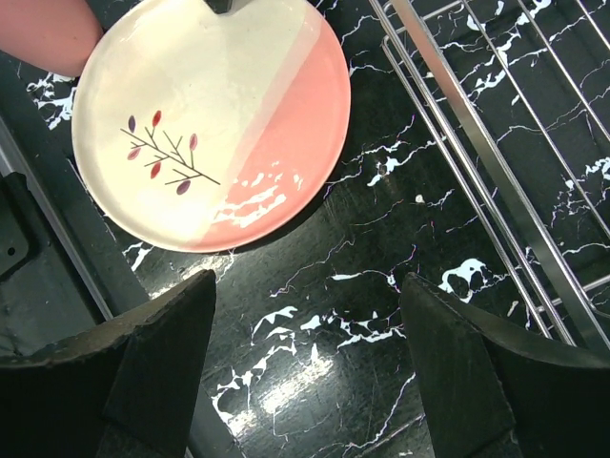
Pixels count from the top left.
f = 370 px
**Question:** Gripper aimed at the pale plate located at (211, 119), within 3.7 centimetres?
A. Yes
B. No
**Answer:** B

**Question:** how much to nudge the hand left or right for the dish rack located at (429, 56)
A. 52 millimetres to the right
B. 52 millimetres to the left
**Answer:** A

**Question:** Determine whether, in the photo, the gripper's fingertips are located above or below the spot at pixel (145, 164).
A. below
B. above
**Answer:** A

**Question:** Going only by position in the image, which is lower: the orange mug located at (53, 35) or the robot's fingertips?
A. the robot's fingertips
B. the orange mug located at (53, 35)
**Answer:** A

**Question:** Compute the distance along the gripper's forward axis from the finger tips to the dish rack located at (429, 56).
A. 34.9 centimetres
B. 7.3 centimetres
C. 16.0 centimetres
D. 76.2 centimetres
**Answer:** B

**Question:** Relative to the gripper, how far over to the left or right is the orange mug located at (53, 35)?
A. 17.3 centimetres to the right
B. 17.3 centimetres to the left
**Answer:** B

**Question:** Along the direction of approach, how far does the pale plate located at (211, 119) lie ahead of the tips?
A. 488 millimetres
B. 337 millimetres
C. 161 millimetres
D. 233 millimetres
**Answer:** C

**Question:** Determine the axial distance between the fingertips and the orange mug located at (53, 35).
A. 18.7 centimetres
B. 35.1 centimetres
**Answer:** A

